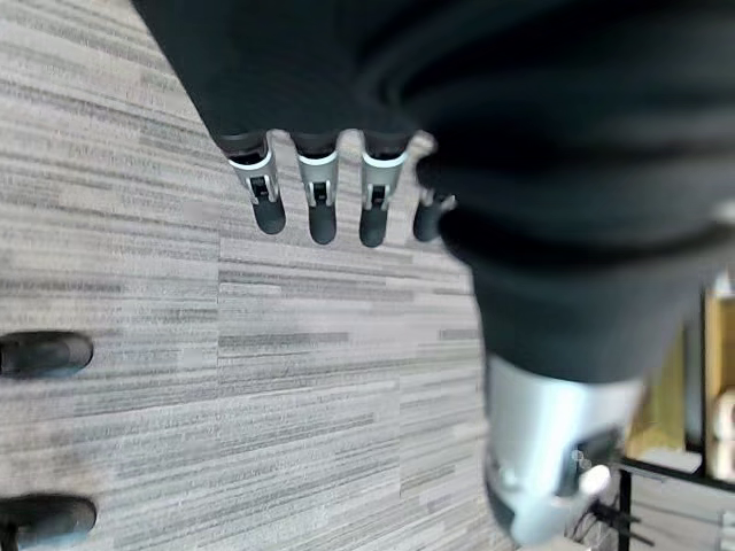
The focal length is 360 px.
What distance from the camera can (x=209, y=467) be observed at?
0.599m

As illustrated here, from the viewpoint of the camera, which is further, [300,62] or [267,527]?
[267,527]

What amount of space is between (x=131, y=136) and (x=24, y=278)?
24.7 cm

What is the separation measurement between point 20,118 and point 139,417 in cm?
43.6

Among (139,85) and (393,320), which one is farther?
(393,320)

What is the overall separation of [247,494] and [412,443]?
1.353ft

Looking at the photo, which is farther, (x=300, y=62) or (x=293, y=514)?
(x=293, y=514)

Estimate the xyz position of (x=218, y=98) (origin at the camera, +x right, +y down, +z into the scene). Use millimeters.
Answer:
(-34, -43, 77)

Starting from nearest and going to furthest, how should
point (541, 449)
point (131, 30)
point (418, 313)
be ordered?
point (541, 449) < point (131, 30) < point (418, 313)

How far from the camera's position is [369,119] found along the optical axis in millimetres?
82

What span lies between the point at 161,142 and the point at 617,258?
26.53 inches

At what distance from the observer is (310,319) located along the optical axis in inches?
28.62

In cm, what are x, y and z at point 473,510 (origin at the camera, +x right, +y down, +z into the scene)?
(28.0, 61.8, 104.6)

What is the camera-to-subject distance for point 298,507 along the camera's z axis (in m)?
0.700

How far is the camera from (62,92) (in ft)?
1.597

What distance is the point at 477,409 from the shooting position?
3.522ft

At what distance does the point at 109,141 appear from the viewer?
520 millimetres

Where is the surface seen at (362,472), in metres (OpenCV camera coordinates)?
(-0.033, 0.389, 0.800)

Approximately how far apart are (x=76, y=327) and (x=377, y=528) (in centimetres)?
71.8

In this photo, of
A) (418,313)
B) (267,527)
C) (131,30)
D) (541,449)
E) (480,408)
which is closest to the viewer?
(541,449)

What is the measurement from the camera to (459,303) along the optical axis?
1.035 metres

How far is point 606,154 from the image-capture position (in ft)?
0.161

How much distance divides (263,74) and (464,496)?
1.160 metres
